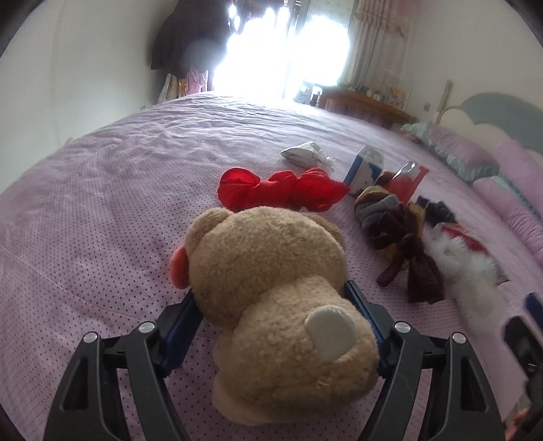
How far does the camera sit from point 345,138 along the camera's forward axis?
59.6 cm

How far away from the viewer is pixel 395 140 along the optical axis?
39.43 inches

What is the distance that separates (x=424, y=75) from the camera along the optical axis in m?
1.470

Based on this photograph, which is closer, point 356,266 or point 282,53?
point 356,266

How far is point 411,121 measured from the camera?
176.8 centimetres

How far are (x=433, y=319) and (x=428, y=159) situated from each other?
1.090m

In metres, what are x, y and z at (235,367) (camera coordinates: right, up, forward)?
(-0.013, -0.053, 0.065)

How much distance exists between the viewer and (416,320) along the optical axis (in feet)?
0.430

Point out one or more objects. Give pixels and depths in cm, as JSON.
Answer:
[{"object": "teddy bear", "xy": [274, 293], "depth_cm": 8.4}, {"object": "bed", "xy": [97, 204], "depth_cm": 16.6}]

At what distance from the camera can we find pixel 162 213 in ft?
0.583

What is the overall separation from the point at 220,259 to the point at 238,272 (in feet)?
0.036

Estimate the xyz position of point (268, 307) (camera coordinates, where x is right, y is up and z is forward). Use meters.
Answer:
(-0.001, -0.033, 0.077)

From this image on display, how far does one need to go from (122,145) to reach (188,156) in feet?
0.454

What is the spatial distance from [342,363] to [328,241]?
0.063m

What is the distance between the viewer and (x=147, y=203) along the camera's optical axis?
0.183m

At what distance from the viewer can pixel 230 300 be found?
8.9 centimetres

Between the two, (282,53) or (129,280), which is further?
(282,53)

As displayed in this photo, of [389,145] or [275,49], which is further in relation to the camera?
[275,49]
